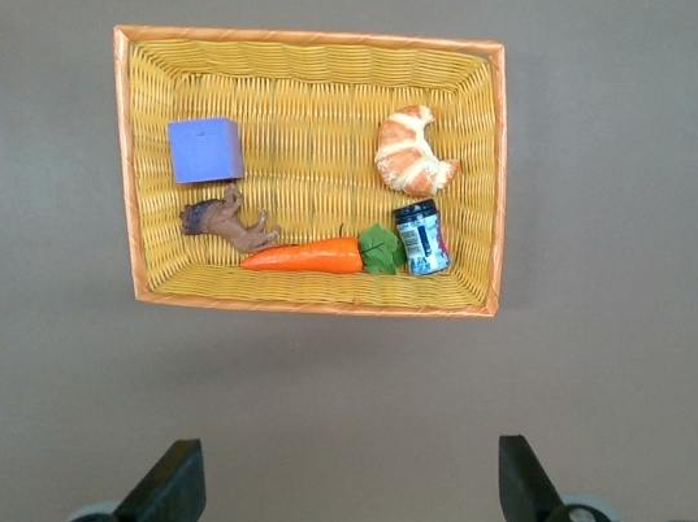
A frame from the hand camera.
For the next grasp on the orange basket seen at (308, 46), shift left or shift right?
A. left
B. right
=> A.
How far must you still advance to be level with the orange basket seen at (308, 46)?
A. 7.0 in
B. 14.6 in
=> B.
